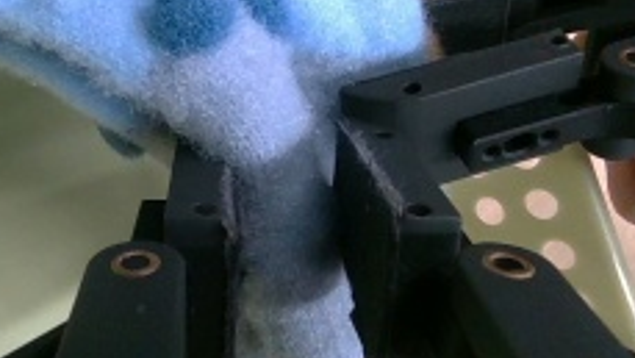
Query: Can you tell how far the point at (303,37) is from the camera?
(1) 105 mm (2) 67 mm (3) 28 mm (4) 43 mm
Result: 1
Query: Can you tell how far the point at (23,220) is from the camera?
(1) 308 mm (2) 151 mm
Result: 2
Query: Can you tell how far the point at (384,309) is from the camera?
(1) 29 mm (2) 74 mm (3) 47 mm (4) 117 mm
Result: 2
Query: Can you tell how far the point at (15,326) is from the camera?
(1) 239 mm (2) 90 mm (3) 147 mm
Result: 3
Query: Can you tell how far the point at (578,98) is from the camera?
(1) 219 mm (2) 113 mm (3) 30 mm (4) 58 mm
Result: 2
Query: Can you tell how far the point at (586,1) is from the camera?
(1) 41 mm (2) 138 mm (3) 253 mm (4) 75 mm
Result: 2
